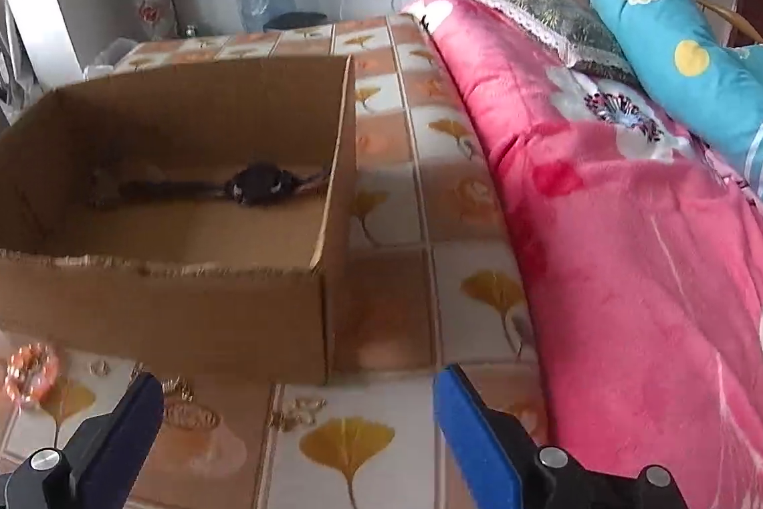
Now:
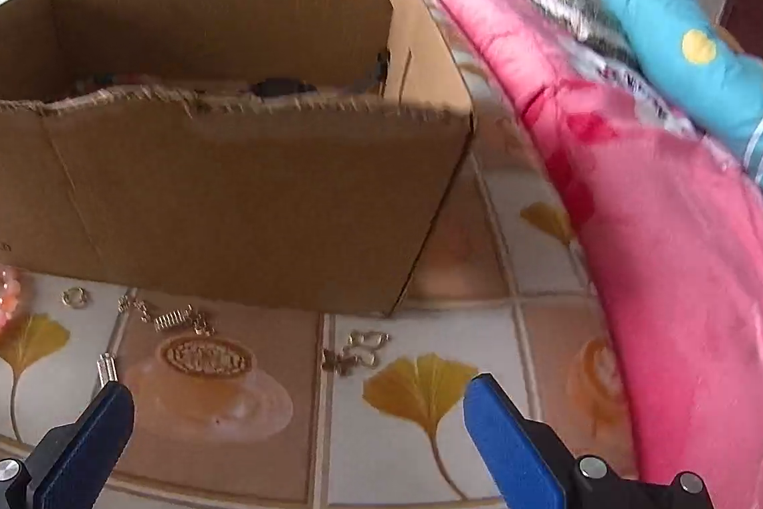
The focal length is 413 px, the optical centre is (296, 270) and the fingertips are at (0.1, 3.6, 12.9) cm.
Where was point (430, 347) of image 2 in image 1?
[358, 411]
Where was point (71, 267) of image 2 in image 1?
[92, 346]
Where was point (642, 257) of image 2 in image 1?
[587, 316]
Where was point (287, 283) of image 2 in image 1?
[240, 365]
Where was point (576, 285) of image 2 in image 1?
[505, 353]
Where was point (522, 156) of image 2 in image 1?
[476, 223]
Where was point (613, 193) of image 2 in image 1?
[568, 249]
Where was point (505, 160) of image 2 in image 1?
[456, 230]
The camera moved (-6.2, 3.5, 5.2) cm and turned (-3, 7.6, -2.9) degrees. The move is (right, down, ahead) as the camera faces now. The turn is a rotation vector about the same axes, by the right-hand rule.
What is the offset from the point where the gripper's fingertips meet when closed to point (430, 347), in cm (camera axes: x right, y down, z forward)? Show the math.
Same point in image 1: (358, 411)
Lens distortion: small
Without the rotation = (358, 411) rotated by (3, -7.6, 2.9) degrees = (296, 387)
Shift in x = 296 − 430 = -134 px
Pixels from centre = 296 − 296 = 0 px
Depth = (focal length × move right − pixels from centre × move ahead) / shift = (413 × (-6.2) − 0 × 5.2) / (-134) = (-2560.6 − 0) / (-134) = -2560.6 / (-134) = 19.1 cm
Right of the camera ≈ 6.5 cm
Down from the camera ≈ 3.8 cm
From the fingertips = (right, down, depth) − fingertips = (6.5, 3.8, 19.1) − (0.1, 3.6, 12.9) = (6.4, 0.2, 6.2) cm
Between the fingers? no
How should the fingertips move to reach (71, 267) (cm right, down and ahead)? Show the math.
Same point in image 1: (92, 346)
Lens distortion: too large to triangulate
Estimated depth ≈ 19.4 cm
Right of the camera ≈ -11.9 cm
Down from the camera ≈ -0.1 cm
From the fingertips = (right, down, depth) − fingertips = (-11.9, -0.1, 19.4) − (0.1, 3.6, 12.9) = (-12.0, -3.7, 6.5) cm
Between the fingers? no
